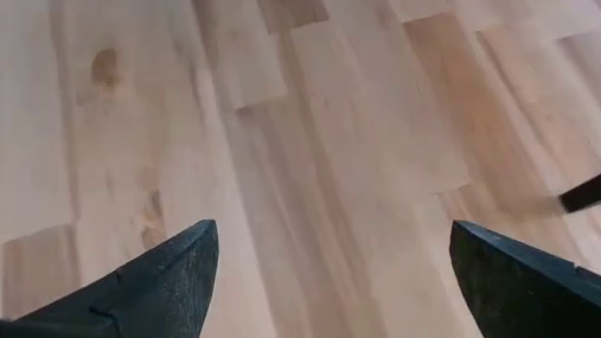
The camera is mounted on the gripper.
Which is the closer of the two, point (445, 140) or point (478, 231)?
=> point (478, 231)
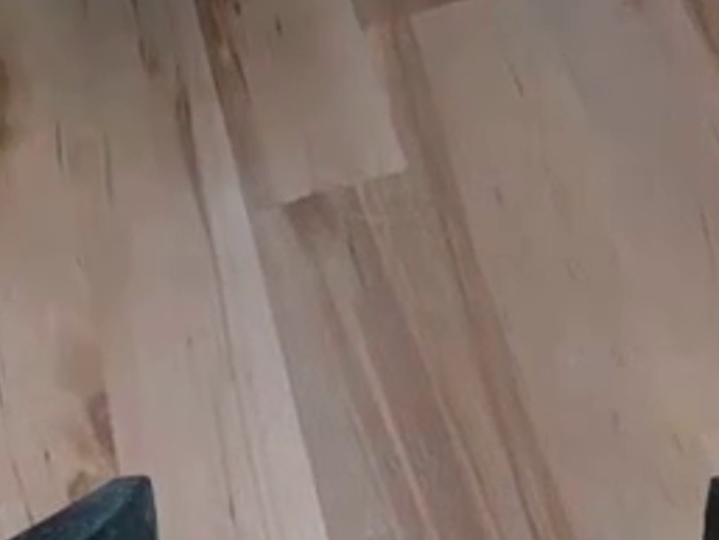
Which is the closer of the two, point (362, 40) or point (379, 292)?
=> point (379, 292)
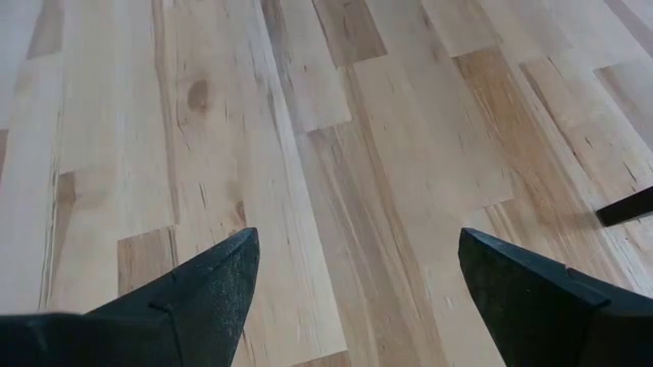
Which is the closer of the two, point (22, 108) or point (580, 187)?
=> point (580, 187)
